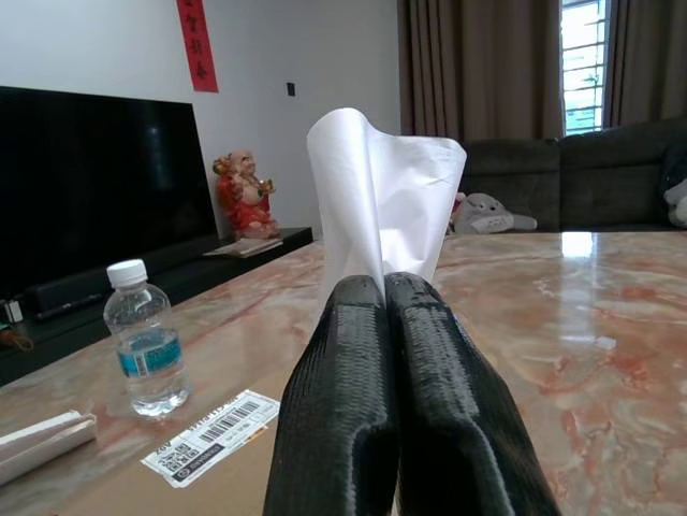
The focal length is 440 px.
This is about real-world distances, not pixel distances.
How far are the spot at pixel column 135, row 283 and the spot at pixel column 356, row 174 from each other?
=> about 30.1 cm
quick q: the spot at pixel column 420, row 155 under 20 cm from the cam? Reply YES or NO.
=> YES
Say the depth of the spot at pixel column 167, row 392.
=> about 37.7 cm
